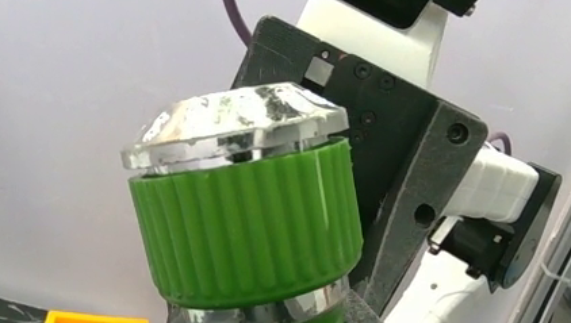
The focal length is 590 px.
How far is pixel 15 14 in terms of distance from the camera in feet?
2.414

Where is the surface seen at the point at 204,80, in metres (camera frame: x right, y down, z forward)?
(-0.098, -0.098, 0.735)

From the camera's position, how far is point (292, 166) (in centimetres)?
9.0

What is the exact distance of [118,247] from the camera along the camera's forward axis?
81.2cm

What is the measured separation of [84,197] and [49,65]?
0.177 metres

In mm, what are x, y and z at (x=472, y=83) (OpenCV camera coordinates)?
(222, -91, 703)

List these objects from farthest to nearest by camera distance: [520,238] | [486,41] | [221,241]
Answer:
[486,41] → [520,238] → [221,241]

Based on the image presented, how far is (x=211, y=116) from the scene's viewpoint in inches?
3.73

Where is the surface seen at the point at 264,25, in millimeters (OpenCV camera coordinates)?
(-7, -48, 213)

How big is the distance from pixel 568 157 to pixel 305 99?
0.704 m

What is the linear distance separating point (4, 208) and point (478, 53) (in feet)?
2.147

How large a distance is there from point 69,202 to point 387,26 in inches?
26.15

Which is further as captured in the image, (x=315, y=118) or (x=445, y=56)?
(x=445, y=56)

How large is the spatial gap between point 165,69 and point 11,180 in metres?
0.272

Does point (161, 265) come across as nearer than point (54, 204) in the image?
Yes

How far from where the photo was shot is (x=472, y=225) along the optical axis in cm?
55.4

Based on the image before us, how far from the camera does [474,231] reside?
21.50 inches

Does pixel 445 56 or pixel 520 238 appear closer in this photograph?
pixel 520 238

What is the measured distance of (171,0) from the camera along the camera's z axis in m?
0.713

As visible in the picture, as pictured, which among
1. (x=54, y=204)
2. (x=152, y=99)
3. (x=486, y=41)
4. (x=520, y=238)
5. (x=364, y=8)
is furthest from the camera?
(x=54, y=204)

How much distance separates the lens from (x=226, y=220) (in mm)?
89

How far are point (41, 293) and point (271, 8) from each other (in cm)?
52.5

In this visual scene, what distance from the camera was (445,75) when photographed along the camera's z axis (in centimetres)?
70.3
